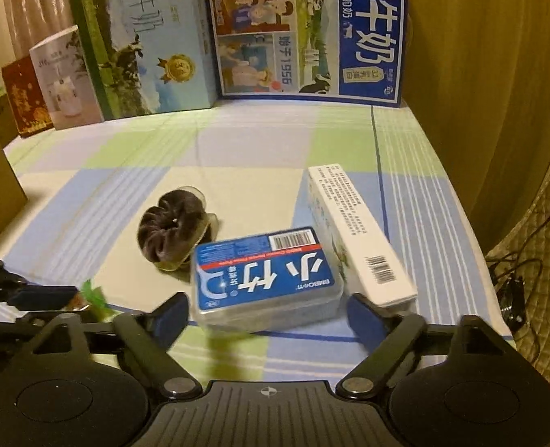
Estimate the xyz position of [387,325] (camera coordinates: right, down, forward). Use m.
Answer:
(0.040, 0.036, 0.099)

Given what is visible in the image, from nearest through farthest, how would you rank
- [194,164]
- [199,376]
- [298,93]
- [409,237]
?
[199,376] < [409,237] < [194,164] < [298,93]

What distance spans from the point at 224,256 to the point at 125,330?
86 mm

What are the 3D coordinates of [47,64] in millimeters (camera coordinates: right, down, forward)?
(-402, -285, 372)

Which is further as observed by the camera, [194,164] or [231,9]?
[231,9]

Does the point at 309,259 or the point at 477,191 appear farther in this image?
the point at 477,191

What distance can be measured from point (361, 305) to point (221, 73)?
1.404ft

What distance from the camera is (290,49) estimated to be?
15.25 inches

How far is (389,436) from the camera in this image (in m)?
0.042

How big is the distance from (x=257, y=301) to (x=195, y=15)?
0.389 m

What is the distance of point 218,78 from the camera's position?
17.23 inches

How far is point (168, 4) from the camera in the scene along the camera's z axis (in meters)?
0.322

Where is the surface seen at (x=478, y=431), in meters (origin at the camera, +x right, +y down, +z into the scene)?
(0.038, 0.038, 0.037)

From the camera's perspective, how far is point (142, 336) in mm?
78

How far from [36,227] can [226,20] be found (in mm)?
375

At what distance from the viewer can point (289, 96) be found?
43.7 centimetres

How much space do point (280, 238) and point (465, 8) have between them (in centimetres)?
53.6

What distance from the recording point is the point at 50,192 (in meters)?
0.313

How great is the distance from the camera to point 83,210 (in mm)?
279

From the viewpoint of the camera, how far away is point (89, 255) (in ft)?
0.759

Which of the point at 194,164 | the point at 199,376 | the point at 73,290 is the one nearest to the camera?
the point at 199,376

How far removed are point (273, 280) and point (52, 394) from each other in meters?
0.123
